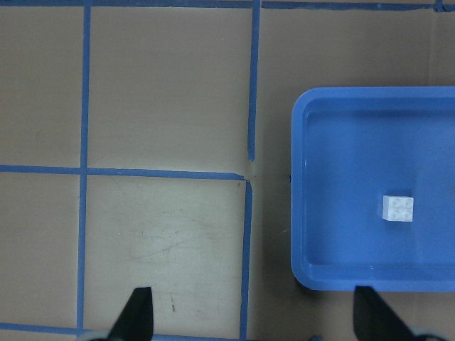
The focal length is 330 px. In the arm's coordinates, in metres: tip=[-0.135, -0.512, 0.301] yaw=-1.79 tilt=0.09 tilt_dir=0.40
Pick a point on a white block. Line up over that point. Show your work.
White block: at (397, 207)
Going straight down, the gripper lands at: (250, 205)
Error right in the picture ≈ 0.195 m
Error up in the picture ≈ -0.001 m
Picture right, in the arm's axes = (cos(yaw), sin(yaw)) = (cos(-1.79), sin(-1.79)) = (-0.217, -0.976)
Picture up, in the arm's axes = (-sin(yaw), cos(yaw)) = (0.976, -0.217)
Move = error right × picture right + error up × picture up = 0.195 × (-0.217, -0.976) + (-0.001) × (0.976, -0.217) = (-0.043, -0.190) m
Target = tip + move = (-0.135, -0.512) + (-0.043, -0.190) = (-0.178, -0.702) m
Length of the move = √((-0.043)² + (-0.190)²) = 0.195 m
Lined up to begin with (within 0.02 m)? 0.195 ≥ 0.02, so no
